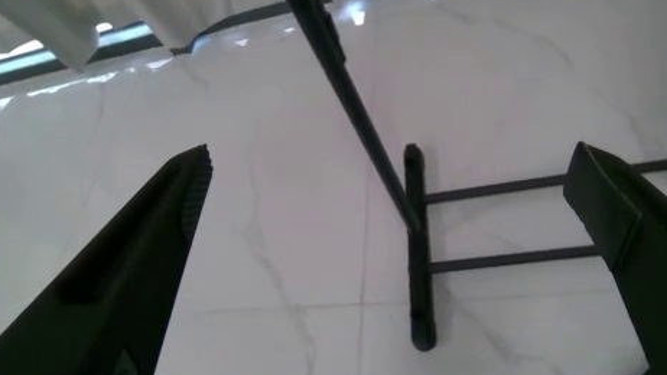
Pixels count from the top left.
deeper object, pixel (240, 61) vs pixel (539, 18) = pixel (240, 61)
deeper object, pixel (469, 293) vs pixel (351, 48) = pixel (351, 48)
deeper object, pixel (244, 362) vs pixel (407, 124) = pixel (407, 124)
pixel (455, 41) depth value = 1111 millimeters
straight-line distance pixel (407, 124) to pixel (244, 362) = 588 millimeters
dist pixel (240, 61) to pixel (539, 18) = 809 millimeters
